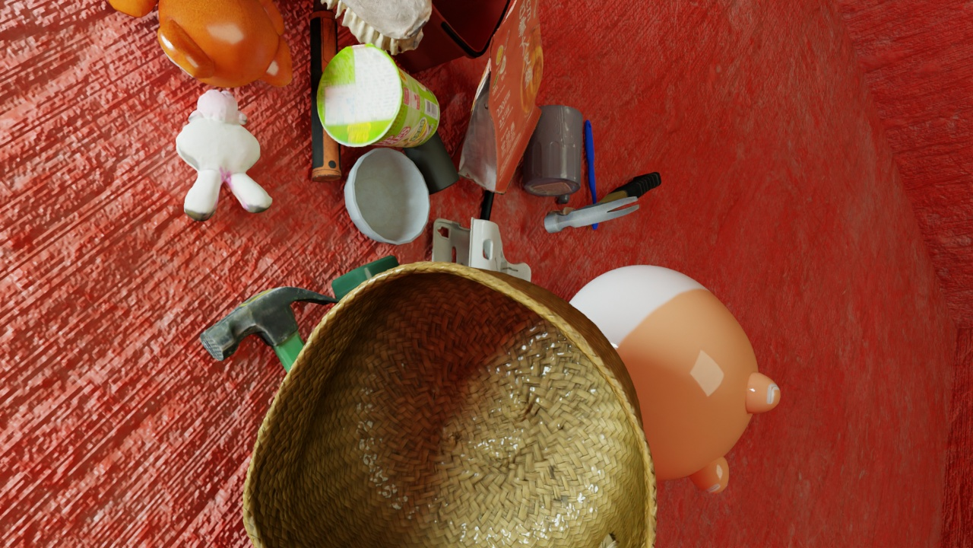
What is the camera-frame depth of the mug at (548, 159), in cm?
98.3
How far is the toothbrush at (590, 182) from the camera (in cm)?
108.6
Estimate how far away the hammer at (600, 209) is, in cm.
103.2
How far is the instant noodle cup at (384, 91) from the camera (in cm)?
72.1
